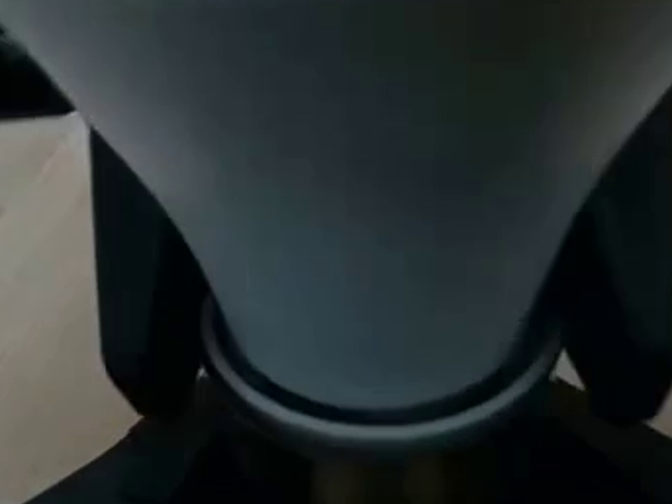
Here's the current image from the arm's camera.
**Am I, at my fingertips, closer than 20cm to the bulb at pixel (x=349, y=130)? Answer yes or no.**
yes

